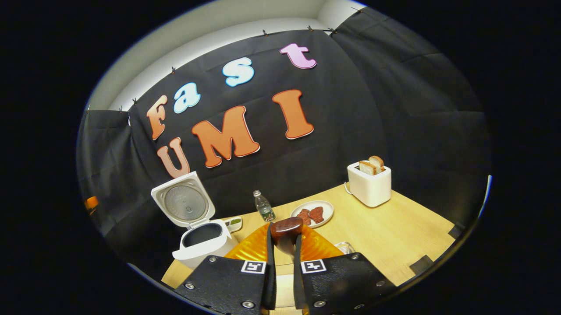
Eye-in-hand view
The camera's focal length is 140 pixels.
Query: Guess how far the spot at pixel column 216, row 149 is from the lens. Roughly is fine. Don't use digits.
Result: Seventy-four centimetres
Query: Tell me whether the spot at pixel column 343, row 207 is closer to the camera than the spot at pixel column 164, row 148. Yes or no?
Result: Yes
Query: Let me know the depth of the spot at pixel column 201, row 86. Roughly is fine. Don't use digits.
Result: Sixty-five centimetres
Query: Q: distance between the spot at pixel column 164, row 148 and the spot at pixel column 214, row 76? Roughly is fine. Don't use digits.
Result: Sixty-five centimetres
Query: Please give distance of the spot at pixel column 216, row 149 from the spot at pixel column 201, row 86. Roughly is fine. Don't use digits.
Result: Forty-eight centimetres
